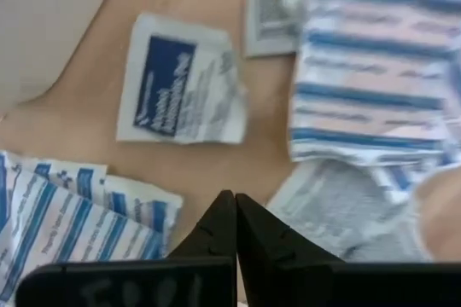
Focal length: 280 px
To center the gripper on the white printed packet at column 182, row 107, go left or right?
left

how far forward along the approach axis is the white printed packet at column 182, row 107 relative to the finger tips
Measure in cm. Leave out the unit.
1.3

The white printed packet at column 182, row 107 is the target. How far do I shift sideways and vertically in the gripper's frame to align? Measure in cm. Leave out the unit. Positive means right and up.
[-2.2, 3.6]

